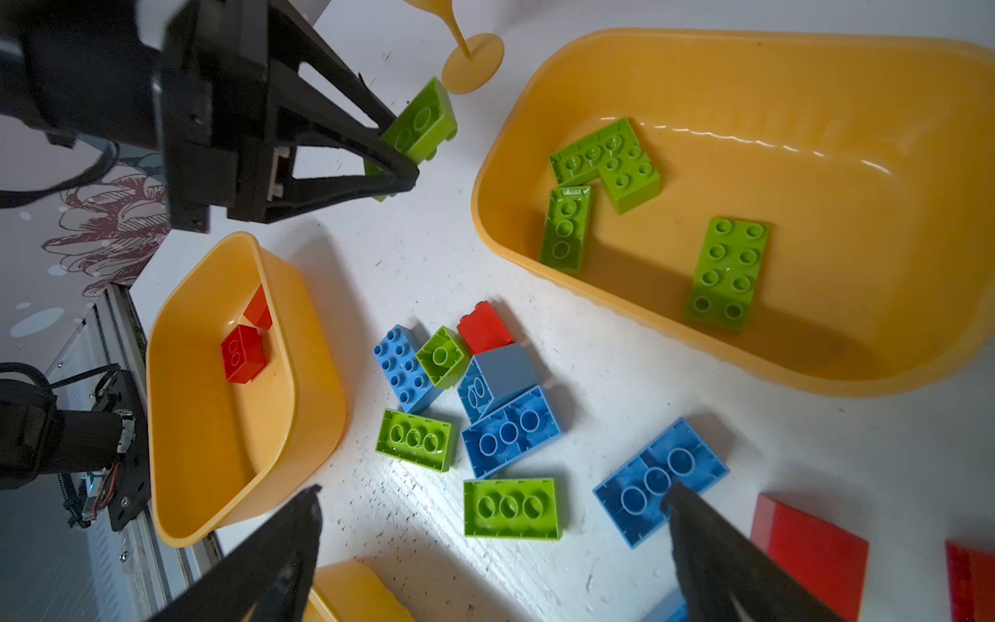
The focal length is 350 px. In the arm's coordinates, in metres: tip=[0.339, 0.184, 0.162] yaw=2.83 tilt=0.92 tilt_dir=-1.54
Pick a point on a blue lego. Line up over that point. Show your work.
Blue lego: pixel (502, 372)
Spot straight below the gripper: (586, 476)
Error right in the image ≈ -0.044 m
Error up in the image ≈ 0.061 m
Image right, in the arm's axes = (cos(yaw), sin(yaw)) = (cos(2.83), sin(2.83)) = (-0.952, 0.307)
Image up, in the arm's axes = (-sin(yaw), cos(yaw)) = (-0.307, -0.952)
Move = error right × image right + error up × image up = -0.044 × (-0.952, 0.307) + 0.061 × (-0.307, -0.952) = (0.023, -0.072) m
Target = tip + move = (0.339, 0.184) + (0.023, -0.072) = (0.362, 0.112) m
Length of the move = √(0.023² + (-0.072)²) = 0.076 m
Lined up before the move (within 0.02 m)? 0.076 ≥ 0.02, so no
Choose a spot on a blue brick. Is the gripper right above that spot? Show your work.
Blue brick: pixel (679, 456)
Spot straight below the gripper: (586, 476)
Error right in the image ≈ 0.054 m
Error up in the image ≈ 0.011 m
Image right, in the arm's axes = (cos(yaw), sin(yaw)) = (cos(2.83), sin(2.83)) = (-0.952, 0.307)
Image up, in the arm's axes = (-sin(yaw), cos(yaw)) = (-0.307, -0.952)
Move = error right × image right + error up × image up = 0.054 × (-0.952, 0.307) + 0.011 × (-0.307, -0.952) = (-0.055, 0.006) m
Target = tip + move = (0.339, 0.184) + (-0.055, 0.006) = (0.284, 0.190) m
Length of the move = √((-0.055)² + 0.006²) = 0.055 m
Lined up (within 0.02 m)? 0.055 ≥ 0.02, so no
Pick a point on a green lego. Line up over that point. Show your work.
Green lego: pixel (509, 508)
Spot straight below the gripper: (586, 476)
Error right in the image ≈ -0.051 m
Error up in the image ≈ -0.018 m
Image right, in the arm's axes = (cos(yaw), sin(yaw)) = (cos(2.83), sin(2.83)) = (-0.952, 0.307)
Image up, in the arm's axes = (-sin(yaw), cos(yaw)) = (-0.307, -0.952)
Move = error right × image right + error up × image up = -0.051 × (-0.952, 0.307) + (-0.018) × (-0.307, -0.952) = (0.054, 0.001) m
Target = tip + move = (0.339, 0.184) + (0.054, 0.001) = (0.393, 0.185) m
Length of the move = √(0.054² + 0.001²) = 0.054 m
Lined up before the move (within 0.02 m)? 0.054 ≥ 0.02, so no
